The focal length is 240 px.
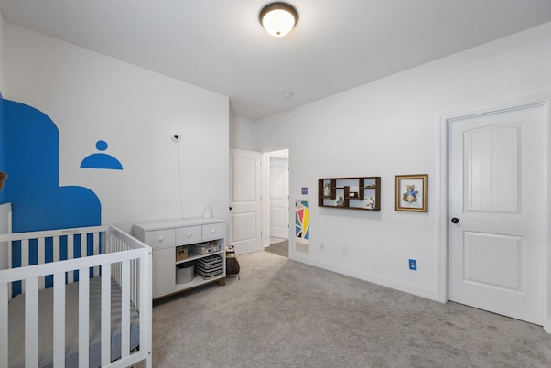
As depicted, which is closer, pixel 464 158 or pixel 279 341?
pixel 279 341

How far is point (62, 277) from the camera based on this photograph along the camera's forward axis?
3.74 ft

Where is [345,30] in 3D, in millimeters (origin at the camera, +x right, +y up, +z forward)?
(582, 1281, 2053)

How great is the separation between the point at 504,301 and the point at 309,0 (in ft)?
9.81

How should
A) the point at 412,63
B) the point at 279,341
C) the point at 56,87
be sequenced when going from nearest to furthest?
the point at 279,341
the point at 56,87
the point at 412,63

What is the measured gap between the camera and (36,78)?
6.73ft

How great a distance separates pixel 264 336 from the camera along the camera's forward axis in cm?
187

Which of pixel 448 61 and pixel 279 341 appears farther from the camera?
pixel 448 61

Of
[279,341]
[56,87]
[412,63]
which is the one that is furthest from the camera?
[412,63]

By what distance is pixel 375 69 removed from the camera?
2704 mm

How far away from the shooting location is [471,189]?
2.36 metres

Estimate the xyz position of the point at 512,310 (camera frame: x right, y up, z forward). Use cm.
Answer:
(208, -112, 215)

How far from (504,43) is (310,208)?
2628mm

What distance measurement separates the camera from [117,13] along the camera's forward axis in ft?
6.06

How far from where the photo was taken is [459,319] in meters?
2.14

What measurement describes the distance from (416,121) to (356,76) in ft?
2.79

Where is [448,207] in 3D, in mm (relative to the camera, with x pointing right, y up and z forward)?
(1740, -239, 2477)

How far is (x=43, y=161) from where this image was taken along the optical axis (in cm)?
206

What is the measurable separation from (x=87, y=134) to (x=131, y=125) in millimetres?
410

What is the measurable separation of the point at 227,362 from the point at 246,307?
2.40ft

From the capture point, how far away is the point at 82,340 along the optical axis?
1180 millimetres

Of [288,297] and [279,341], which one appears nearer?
[279,341]

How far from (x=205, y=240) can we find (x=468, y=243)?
2.68 metres
